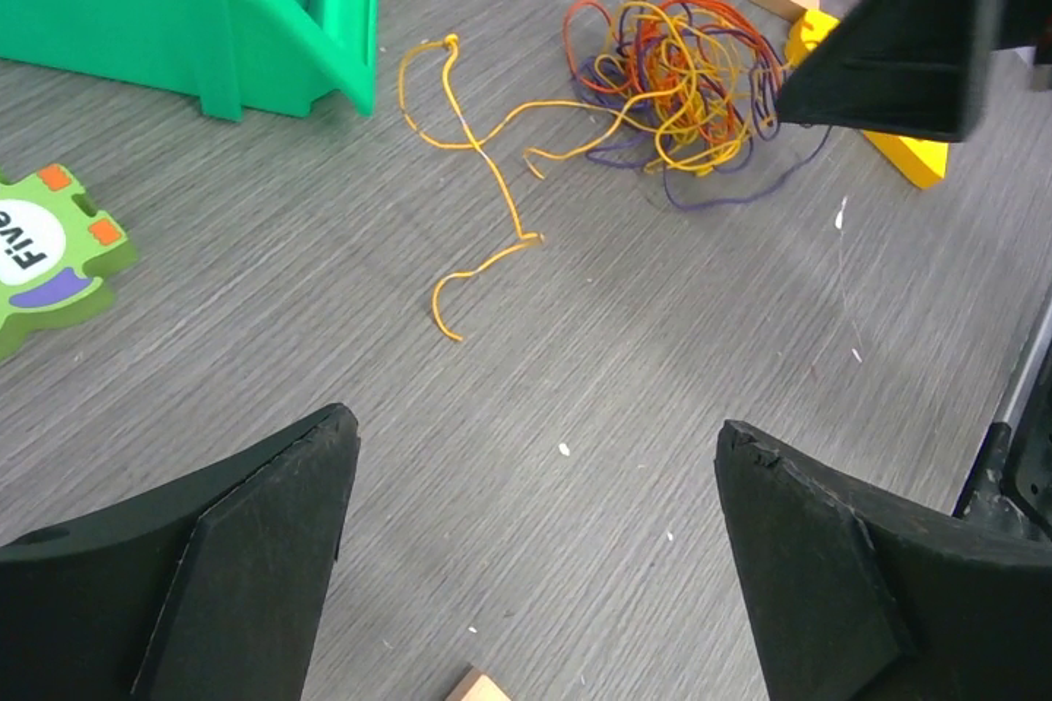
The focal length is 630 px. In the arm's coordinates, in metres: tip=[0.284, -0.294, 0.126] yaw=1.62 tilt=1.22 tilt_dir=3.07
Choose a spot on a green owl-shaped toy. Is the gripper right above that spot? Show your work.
Green owl-shaped toy: at (25, 247)
Spot straight below the gripper: (443, 486)
Error right in the picture ≈ -0.148 m
Error up in the picture ≈ 0.068 m
Picture right, in the arm's axes = (cos(yaw), sin(yaw)) = (cos(1.62), sin(1.62)) = (-0.049, 0.999)
Picture up, in the arm's axes = (-sin(yaw), cos(yaw)) = (-0.999, -0.049)
Move = error right * picture right + error up * picture up = -0.148 * (-0.049, 0.999) + 0.068 * (-0.999, -0.049) = (-0.061, -0.151) m
New position = tip + move = (0.284, -0.294) + (-0.061, -0.151) = (0.223, -0.445) m
Distance to move = sqrt((-0.061)^2 + (-0.151)^2) = 0.163 m
Lined up (within 0.02 m)? 0.163 >= 0.02, so no
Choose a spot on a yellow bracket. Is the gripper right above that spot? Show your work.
Yellow bracket: at (919, 156)
Spot straight below the gripper: (443, 486)
Error right in the picture ≈ 0.286 m
Error up in the picture ≈ 0.215 m
Picture right, in the arm's axes = (cos(yaw), sin(yaw)) = (cos(1.62), sin(1.62)) = (-0.049, 0.999)
Picture up, in the arm's axes = (-sin(yaw), cos(yaw)) = (-0.999, -0.049)
Move = error right * picture right + error up * picture up = 0.286 * (-0.049, 0.999) + 0.215 * (-0.999, -0.049) = (-0.229, 0.275) m
New position = tip + move = (0.284, -0.294) + (-0.229, 0.275) = (0.055, -0.019) m
Distance to move = sqrt((-0.229)^2 + 0.275^2) = 0.358 m
Lined up (within 0.02 m)? 0.358 >= 0.02, so no
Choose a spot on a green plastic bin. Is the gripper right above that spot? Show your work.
Green plastic bin: at (262, 54)
Spot straight below the gripper: (443, 486)
Error right in the picture ≈ -0.085 m
Error up in the picture ≈ 0.145 m
Picture right, in the arm's axes = (cos(yaw), sin(yaw)) = (cos(1.62), sin(1.62)) = (-0.049, 0.999)
Picture up, in the arm's axes = (-sin(yaw), cos(yaw)) = (-0.999, -0.049)
Move = error right * picture right + error up * picture up = -0.085 * (-0.049, 0.999) + 0.145 * (-0.999, -0.049) = (-0.141, -0.092) m
New position = tip + move = (0.284, -0.294) + (-0.141, -0.092) = (0.143, -0.386) m
Distance to move = sqrt((-0.141)^2 + (-0.092)^2) = 0.168 m
Lined up (within 0.02 m)? 0.168 >= 0.02, so no
